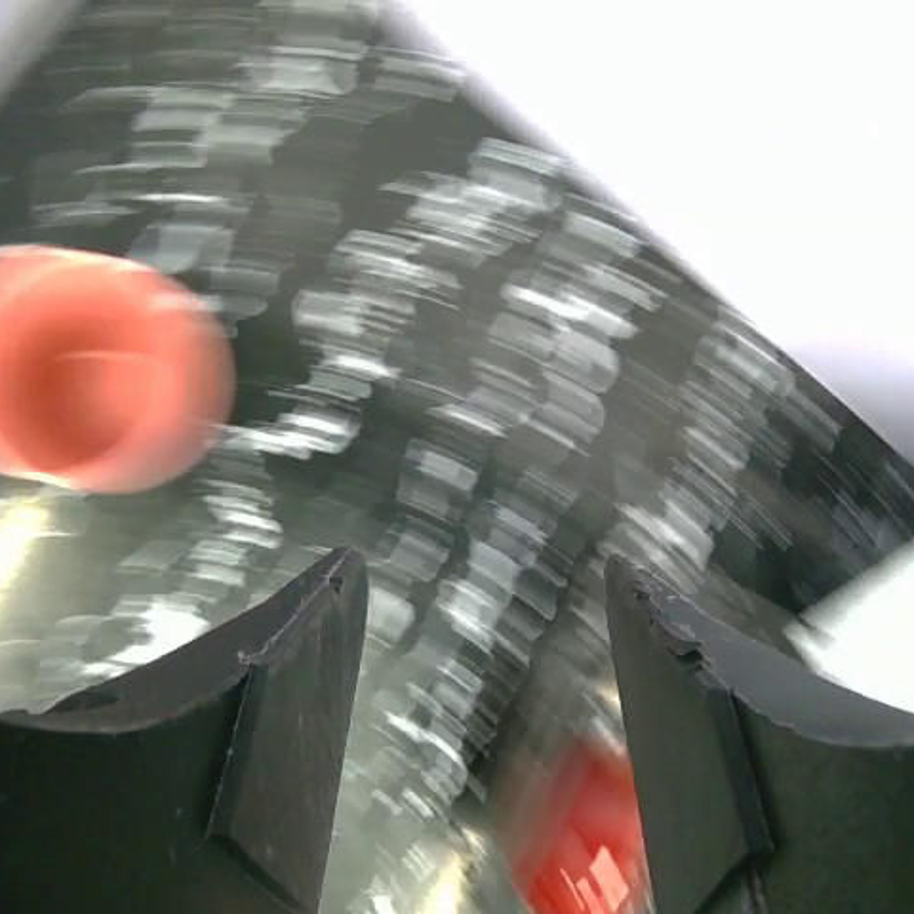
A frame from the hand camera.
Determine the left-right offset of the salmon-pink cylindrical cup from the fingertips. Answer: left: 0.169 meters
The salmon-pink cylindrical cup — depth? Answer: about 0.285 meters
